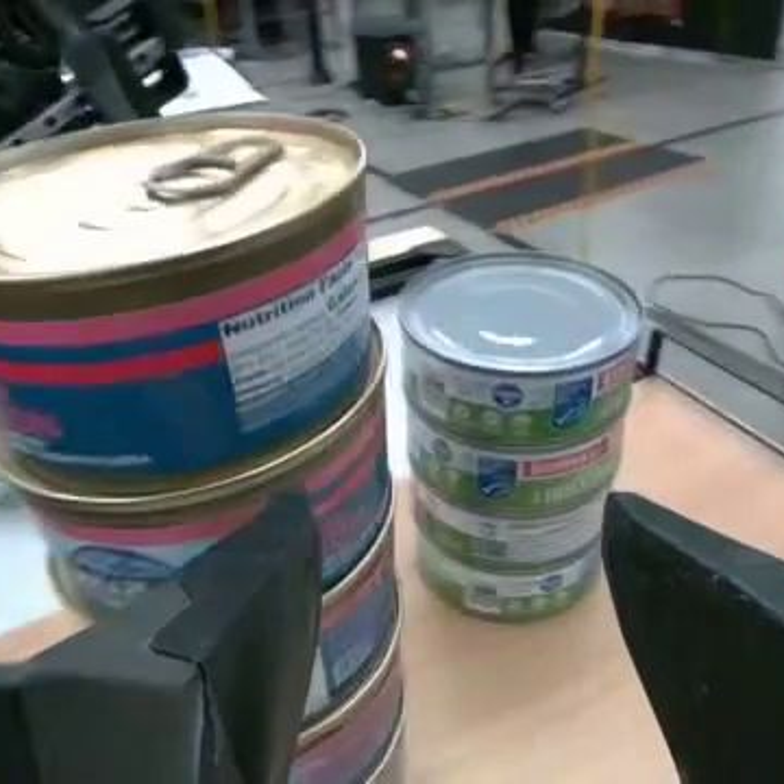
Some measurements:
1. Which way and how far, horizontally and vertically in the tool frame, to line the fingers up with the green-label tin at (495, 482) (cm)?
right: 2.2cm, down: 5.7cm
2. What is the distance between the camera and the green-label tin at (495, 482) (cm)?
around 24.3cm
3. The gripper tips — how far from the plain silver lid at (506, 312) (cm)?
around 14.9cm
